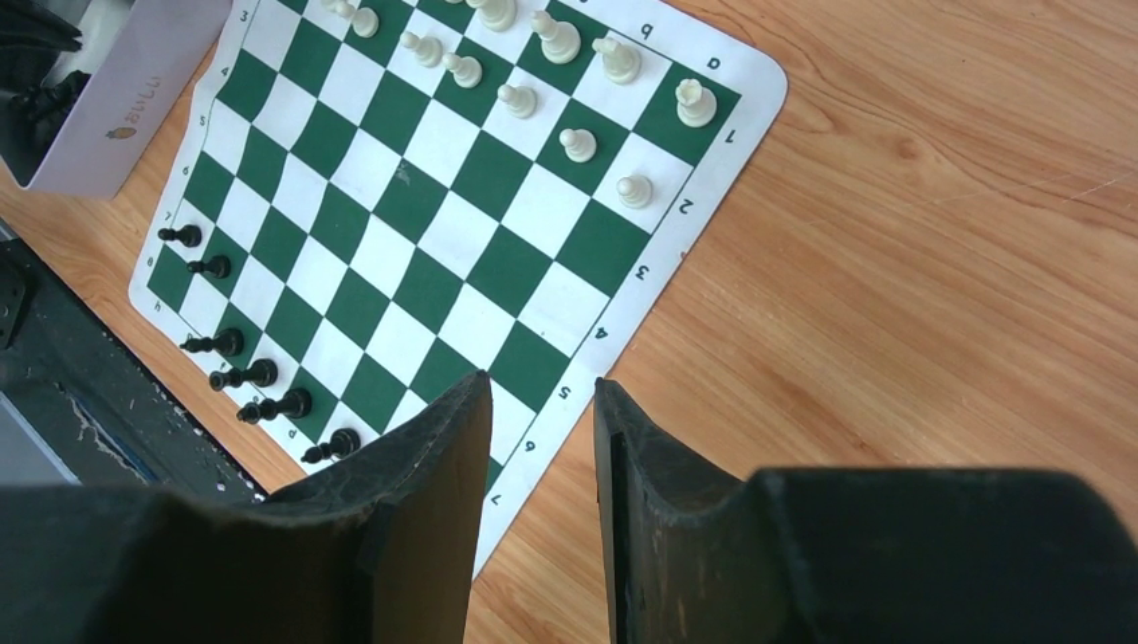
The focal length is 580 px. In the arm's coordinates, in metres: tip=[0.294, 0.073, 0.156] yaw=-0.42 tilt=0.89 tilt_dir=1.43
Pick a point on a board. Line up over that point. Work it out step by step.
Board: pixel (444, 254)
Going straight down, the gripper lands at: (649, 346)
Error right in the image: about -0.115 m
Error up in the image: about 0.049 m
Image right, in the arm's axes = (cos(yaw), sin(yaw)) = (cos(-0.42), sin(-0.42)) = (0.913, -0.408)
Image up, in the arm's axes = (-sin(yaw), cos(yaw)) = (0.408, 0.913)
Move = error right * image right + error up * image up = -0.115 * (0.913, -0.408) + 0.049 * (0.408, 0.913) = (-0.085, 0.092) m
Target = tip + move = (0.294, 0.073) + (-0.085, 0.092) = (0.209, 0.165) m
Length of the move = sqrt((-0.085)^2 + 0.092^2) = 0.125 m
Lined up to begin with (within 0.02 m)? 0.125 >= 0.02, so no
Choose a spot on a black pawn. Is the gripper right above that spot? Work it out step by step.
Black pawn: pixel (187, 234)
Going straight down, the gripper lands at: (649, 346)
Error right in the image: about -0.314 m
Error up in the image: about 0.071 m
Image right, in the arm's axes = (cos(yaw), sin(yaw)) = (cos(-0.42), sin(-0.42)) = (0.913, -0.408)
Image up, in the arm's axes = (-sin(yaw), cos(yaw)) = (0.408, 0.913)
Move = error right * image right + error up * image up = -0.314 * (0.913, -0.408) + 0.071 * (0.408, 0.913) = (-0.258, 0.193) m
Target = tip + move = (0.294, 0.073) + (-0.258, 0.193) = (0.036, 0.266) m
Length of the move = sqrt((-0.258)^2 + 0.193^2) = 0.322 m
Lined up (within 0.02 m)? 0.322 >= 0.02, so no
